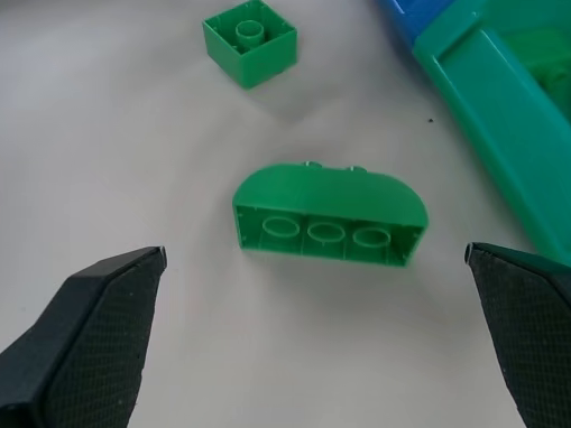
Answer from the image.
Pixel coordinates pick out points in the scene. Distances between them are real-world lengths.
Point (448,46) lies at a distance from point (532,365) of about 13.4 centimeters.
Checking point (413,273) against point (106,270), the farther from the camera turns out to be point (413,273).
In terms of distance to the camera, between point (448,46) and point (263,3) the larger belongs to point (263,3).
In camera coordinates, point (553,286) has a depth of 7.1 centimeters.
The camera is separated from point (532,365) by 7.5 centimeters.
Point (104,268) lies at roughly 8.2 centimeters from the camera.
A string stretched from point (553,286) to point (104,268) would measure 7.8 centimeters.
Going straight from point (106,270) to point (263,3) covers 18.0 centimeters.
